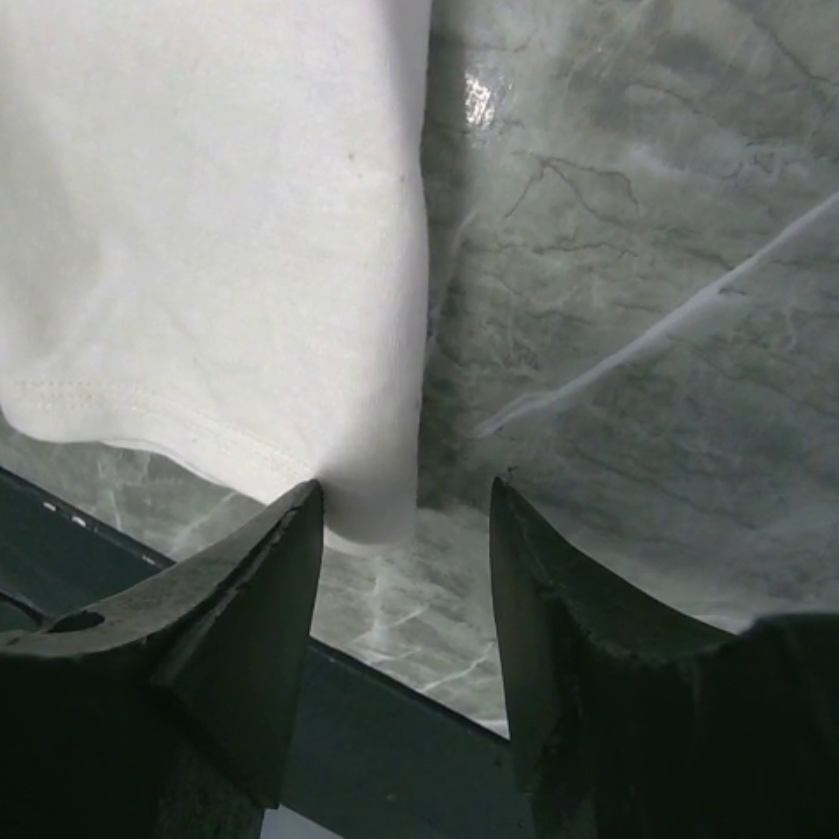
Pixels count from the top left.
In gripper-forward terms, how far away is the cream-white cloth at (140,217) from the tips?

4.2 cm

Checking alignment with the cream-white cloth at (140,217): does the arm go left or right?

Left

